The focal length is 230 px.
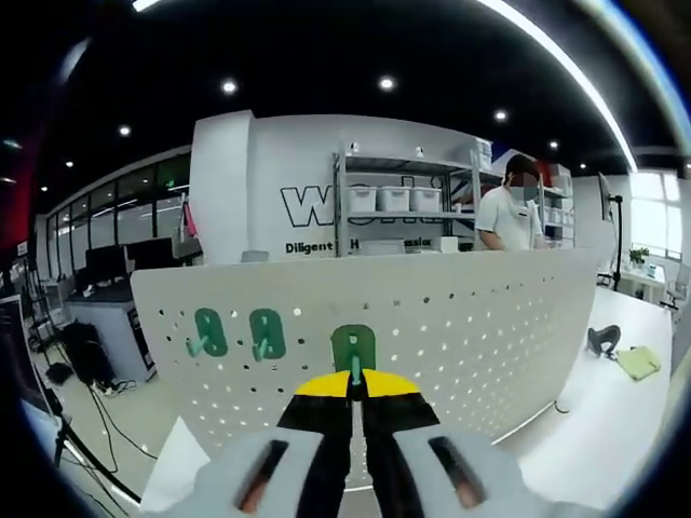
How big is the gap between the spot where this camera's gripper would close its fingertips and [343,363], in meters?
0.008

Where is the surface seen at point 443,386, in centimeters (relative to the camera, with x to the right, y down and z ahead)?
(9.9, 13.2, 20.6)

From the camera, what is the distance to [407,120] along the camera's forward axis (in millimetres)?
2546

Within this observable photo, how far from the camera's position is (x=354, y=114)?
241.9 centimetres

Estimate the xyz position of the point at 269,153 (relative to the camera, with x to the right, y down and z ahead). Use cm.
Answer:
(-95.1, -128.4, 230.9)

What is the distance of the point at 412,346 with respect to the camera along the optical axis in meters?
0.19

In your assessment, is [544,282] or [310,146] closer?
[544,282]

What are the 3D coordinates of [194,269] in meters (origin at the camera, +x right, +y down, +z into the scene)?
(-0.122, 0.004, 0.148)

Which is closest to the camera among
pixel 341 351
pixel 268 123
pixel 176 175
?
pixel 341 351

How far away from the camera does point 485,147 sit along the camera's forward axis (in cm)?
221.9

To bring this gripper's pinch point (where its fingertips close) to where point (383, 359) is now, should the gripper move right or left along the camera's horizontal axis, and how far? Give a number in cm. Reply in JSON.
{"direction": "right", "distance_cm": 3.1}

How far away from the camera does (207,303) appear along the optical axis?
0.505 feet

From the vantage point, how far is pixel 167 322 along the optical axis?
5.87 inches

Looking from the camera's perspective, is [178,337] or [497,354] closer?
[178,337]

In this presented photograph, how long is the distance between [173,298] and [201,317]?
0.103 feet

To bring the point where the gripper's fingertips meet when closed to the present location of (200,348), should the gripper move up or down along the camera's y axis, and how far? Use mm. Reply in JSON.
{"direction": "down", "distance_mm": 22}

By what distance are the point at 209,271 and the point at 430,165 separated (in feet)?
8.40

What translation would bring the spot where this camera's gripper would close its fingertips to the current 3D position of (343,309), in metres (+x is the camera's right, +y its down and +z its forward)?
(-0.003, -0.016, 0.048)

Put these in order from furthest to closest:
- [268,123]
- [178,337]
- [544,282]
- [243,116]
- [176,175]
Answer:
[176,175] → [268,123] → [243,116] → [544,282] → [178,337]

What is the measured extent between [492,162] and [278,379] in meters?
3.95

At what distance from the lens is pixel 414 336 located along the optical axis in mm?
187

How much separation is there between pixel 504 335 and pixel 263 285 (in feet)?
0.83

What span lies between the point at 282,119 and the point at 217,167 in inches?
38.55

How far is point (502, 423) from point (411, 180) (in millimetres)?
2794

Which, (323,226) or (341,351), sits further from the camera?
(323,226)

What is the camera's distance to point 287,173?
2.39 metres

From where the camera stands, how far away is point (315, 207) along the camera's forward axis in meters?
2.51
